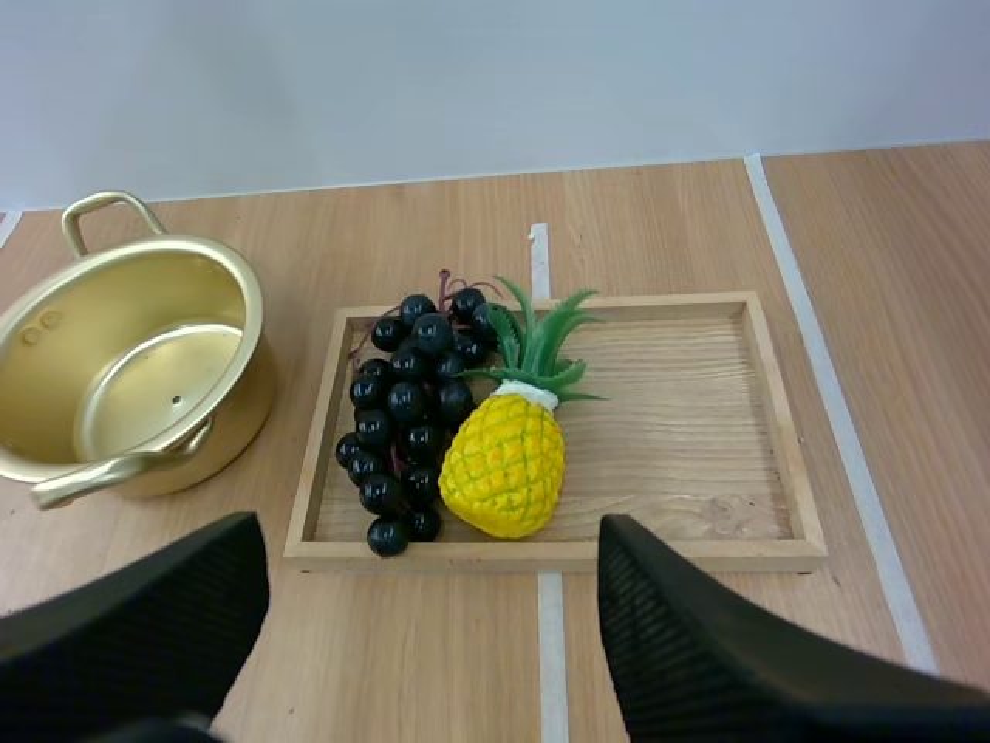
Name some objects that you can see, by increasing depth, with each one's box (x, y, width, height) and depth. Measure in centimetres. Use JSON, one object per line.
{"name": "yellow toy pineapple", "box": [439, 277, 161, 262], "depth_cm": 26.7}
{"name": "wooden tray", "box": [285, 293, 541, 278], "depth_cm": 32.8}
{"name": "gold metal pot", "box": [0, 192, 275, 317], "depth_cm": 39.9}

